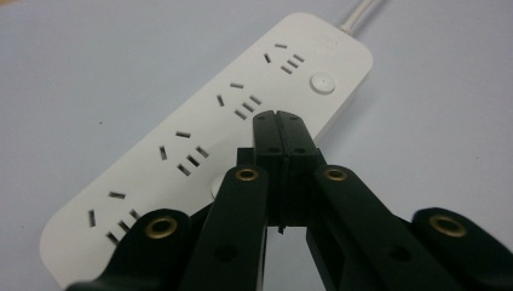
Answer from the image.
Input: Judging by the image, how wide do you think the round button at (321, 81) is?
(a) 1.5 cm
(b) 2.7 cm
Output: (a) 1.5 cm
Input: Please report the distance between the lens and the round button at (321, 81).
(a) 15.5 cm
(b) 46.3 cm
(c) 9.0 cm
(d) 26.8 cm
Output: (a) 15.5 cm
